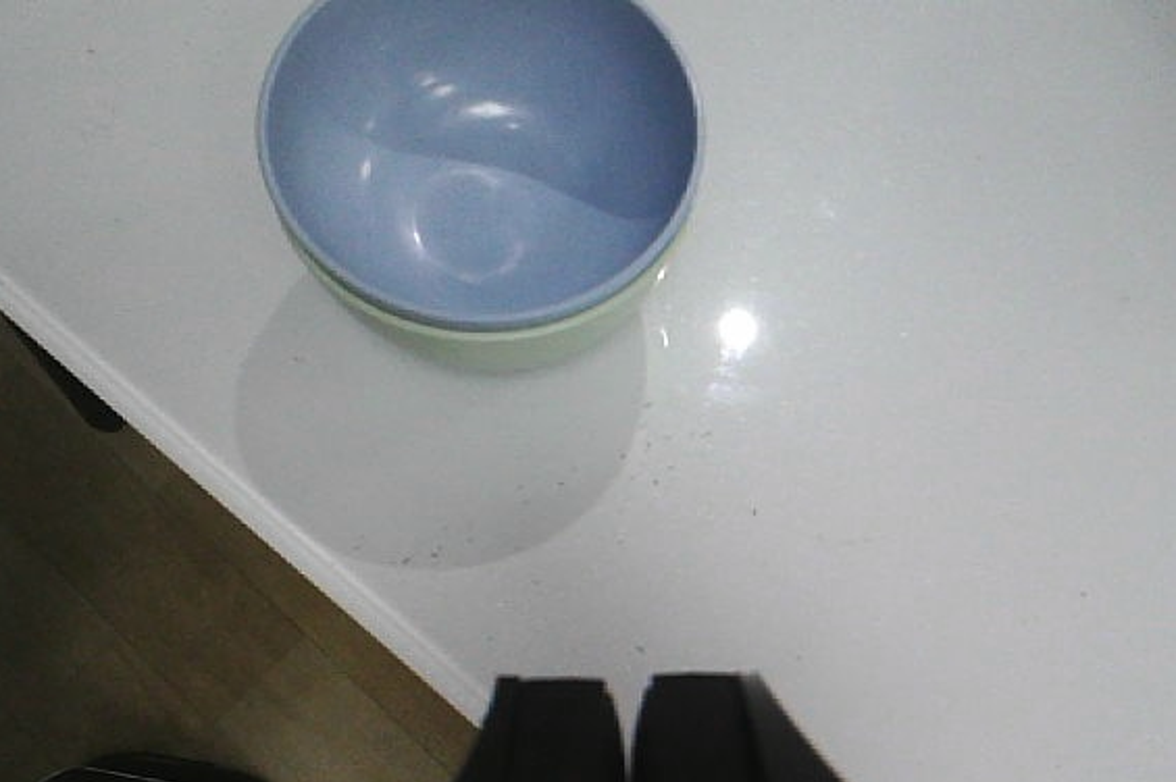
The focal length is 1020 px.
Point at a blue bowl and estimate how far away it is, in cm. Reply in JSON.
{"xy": [481, 161], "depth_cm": 37.4}
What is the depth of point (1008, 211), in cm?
40.4
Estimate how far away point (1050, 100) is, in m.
0.430
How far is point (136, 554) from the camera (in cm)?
111.9
